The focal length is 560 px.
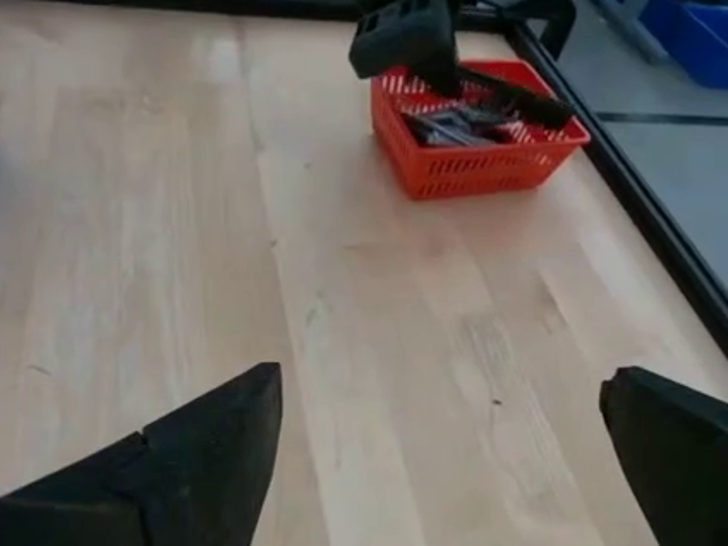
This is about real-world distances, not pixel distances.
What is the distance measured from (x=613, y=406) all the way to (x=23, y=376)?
0.939 ft

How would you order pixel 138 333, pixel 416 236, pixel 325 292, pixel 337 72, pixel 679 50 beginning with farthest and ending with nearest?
pixel 679 50
pixel 337 72
pixel 416 236
pixel 325 292
pixel 138 333

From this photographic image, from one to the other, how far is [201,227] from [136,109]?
5.23 inches

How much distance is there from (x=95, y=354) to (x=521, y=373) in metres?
0.24

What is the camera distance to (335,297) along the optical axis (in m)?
0.35

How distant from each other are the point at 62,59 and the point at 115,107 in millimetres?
74

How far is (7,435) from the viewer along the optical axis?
26.4 centimetres

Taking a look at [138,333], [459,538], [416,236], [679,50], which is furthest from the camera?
[679,50]

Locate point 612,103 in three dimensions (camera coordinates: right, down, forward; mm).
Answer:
(1044, -710, 2301)

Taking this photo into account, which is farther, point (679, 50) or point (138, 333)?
point (679, 50)

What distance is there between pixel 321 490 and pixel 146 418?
0.10 meters

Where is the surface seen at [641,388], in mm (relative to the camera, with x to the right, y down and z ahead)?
(46, 19, 90)

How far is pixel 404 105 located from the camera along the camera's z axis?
1.531ft

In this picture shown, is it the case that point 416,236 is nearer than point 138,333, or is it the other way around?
point 138,333

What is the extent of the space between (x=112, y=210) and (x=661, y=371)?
0.38 metres

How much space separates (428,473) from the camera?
287 millimetres

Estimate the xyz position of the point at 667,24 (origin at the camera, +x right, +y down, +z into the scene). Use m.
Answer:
(1.503, -1.230, 2.704)

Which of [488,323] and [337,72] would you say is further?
[337,72]

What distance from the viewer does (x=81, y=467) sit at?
0.07 metres

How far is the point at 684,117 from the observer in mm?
2345

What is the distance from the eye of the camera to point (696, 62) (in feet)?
8.50

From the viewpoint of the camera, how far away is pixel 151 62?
1.554 ft

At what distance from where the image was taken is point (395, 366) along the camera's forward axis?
326 mm
